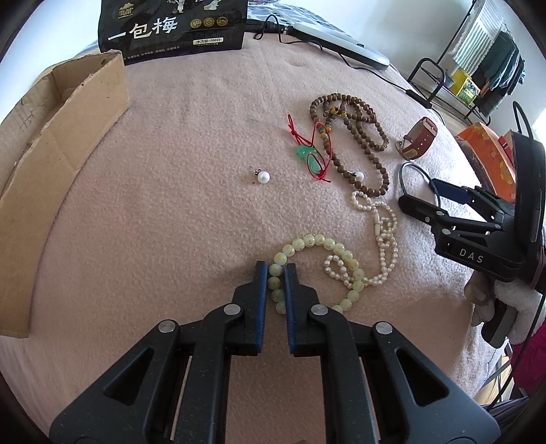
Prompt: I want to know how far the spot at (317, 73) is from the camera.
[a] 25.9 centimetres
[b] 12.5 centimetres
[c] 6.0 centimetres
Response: [a] 25.9 centimetres

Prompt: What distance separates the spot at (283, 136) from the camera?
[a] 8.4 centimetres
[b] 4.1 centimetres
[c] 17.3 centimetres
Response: [c] 17.3 centimetres

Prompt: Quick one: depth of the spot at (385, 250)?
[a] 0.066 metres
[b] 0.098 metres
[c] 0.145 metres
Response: [c] 0.145 metres

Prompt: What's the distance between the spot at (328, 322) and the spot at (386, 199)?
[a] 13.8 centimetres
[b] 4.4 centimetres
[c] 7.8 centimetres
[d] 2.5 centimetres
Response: [a] 13.8 centimetres

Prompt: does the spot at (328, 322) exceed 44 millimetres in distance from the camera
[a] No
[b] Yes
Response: [b] Yes

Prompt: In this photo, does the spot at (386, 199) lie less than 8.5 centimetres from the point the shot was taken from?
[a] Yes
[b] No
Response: [b] No

